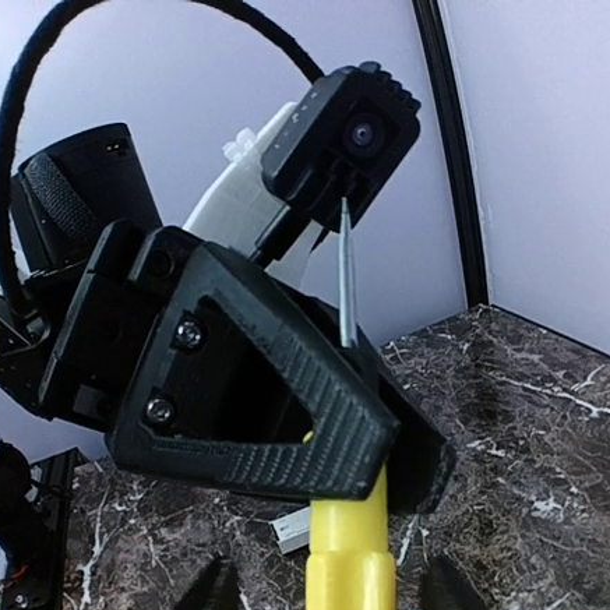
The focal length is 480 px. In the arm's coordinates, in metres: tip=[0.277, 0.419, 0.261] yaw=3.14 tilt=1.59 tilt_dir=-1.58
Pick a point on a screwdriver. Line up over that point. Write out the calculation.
Screwdriver: pixel (351, 568)
Where the gripper would land: (331, 578)
Gap right in the image ≈ 0.006 m
Gap up in the image ≈ -0.009 m (measured in the arm's xy plane; from this camera angle, the point appears above the landing spot)
Image right, in the arm's axes = (cos(yaw), sin(yaw)) = (cos(3.14), sin(3.14)) = (-1.000, 0.002)
Image up, in the arm's axes = (-sin(yaw), cos(yaw)) = (-0.002, -1.000)
Move = gap right * image right + gap up * image up = 0.006 * (-1.000, 0.002) + (-0.009) * (-0.002, -1.000) = (-0.006, 0.009) m
New position = tip + move = (0.277, 0.419) + (-0.006, 0.009) = (0.271, 0.428) m
Length of the move = sqrt((-0.006)^2 + 0.009^2) = 0.011 m
Lined up before the move (within 0.02 m)? 0.011 < 0.02, so yes
